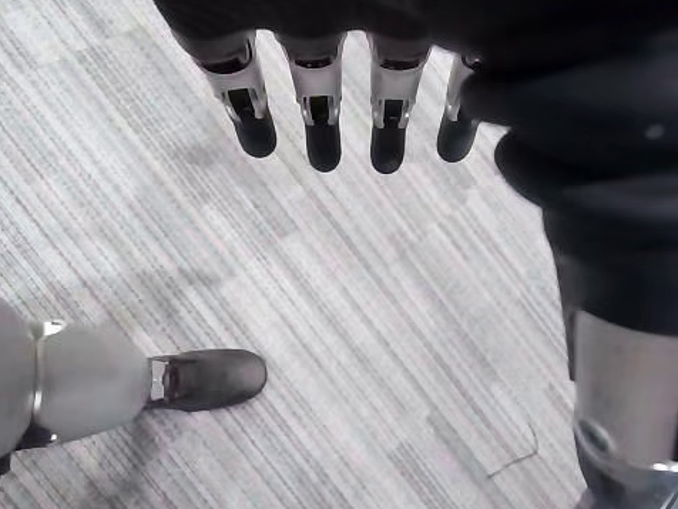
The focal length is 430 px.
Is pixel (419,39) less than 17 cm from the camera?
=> yes
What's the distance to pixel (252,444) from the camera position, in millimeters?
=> 521 mm, roughly.
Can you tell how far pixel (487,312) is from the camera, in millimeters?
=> Roughly 638 mm from the viewpoint.
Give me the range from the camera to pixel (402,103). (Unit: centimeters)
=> The camera is 15.7 cm from pixel (402,103).
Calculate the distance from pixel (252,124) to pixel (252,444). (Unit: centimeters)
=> Around 45.4 cm.
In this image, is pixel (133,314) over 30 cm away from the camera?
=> yes
